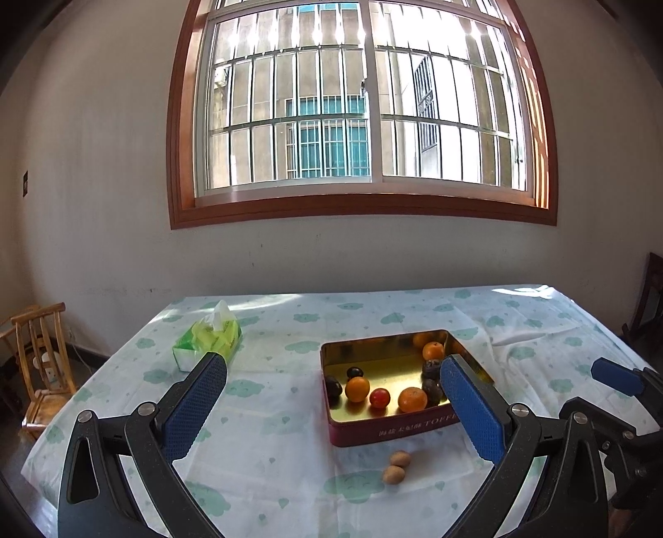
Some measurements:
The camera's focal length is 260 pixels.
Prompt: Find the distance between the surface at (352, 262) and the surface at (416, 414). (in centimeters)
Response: about 61.0 cm

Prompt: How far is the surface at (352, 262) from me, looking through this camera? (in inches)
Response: about 32.7 in

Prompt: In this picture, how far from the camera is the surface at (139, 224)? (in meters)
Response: about 0.807 m

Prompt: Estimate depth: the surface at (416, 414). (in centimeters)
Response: about 26.2 cm

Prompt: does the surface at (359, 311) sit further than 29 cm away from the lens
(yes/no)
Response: yes

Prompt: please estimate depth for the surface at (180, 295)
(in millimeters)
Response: about 897 mm

